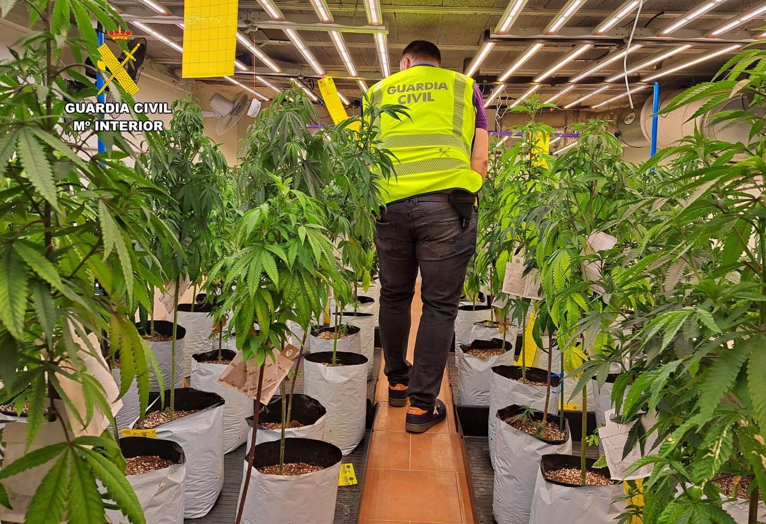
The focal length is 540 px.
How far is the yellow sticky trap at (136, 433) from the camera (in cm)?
175.5
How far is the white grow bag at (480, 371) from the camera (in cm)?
264.6
